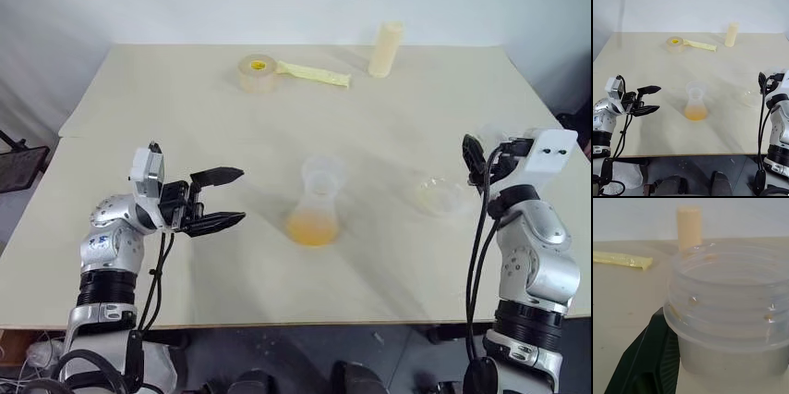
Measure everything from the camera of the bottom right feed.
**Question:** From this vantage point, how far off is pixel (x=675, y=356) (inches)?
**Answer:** Around 2.8in

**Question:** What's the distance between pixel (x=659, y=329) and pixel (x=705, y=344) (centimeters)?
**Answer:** Around 1.6cm

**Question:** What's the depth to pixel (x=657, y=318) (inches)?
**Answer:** Around 2.9in

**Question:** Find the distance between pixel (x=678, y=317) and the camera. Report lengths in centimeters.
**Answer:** Around 7.0cm

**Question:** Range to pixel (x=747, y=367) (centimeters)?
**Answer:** Around 6.8cm

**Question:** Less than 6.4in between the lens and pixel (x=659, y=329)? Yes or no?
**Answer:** Yes

